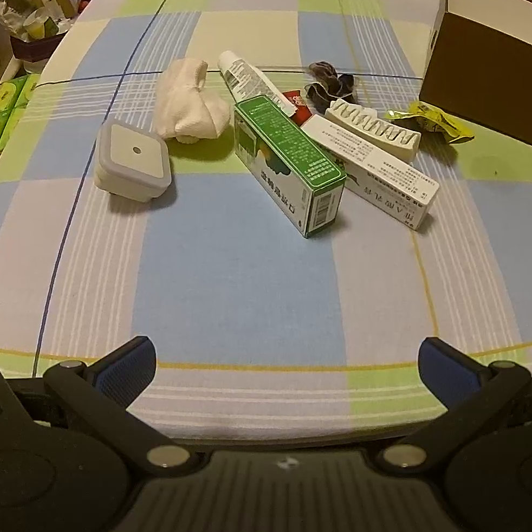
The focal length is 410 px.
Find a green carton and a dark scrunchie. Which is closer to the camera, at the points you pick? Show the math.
Green carton: at (291, 163), depth ≈ 28.6 cm
Dark scrunchie: at (330, 84), depth ≈ 38.0 cm
Depths: 28.6 < 38.0
Closer: green carton
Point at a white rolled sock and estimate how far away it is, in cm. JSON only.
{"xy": [189, 101], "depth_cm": 32.8}
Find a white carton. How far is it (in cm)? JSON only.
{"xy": [380, 171], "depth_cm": 31.2}
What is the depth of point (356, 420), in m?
0.244
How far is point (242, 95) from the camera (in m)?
0.405
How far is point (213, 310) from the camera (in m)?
0.280
